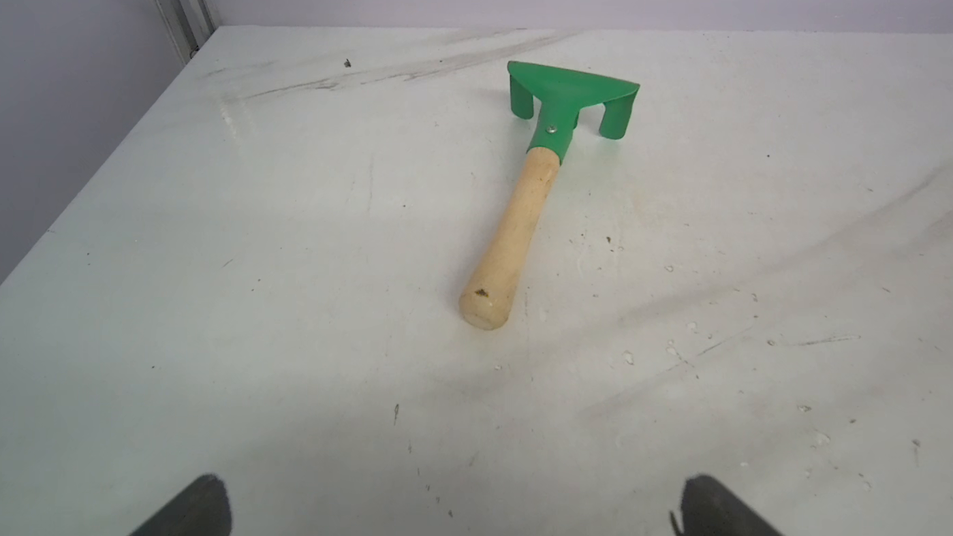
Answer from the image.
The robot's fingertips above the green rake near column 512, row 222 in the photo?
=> no
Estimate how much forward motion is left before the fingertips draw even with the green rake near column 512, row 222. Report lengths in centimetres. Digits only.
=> 12.6
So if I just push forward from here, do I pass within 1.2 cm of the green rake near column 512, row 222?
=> no
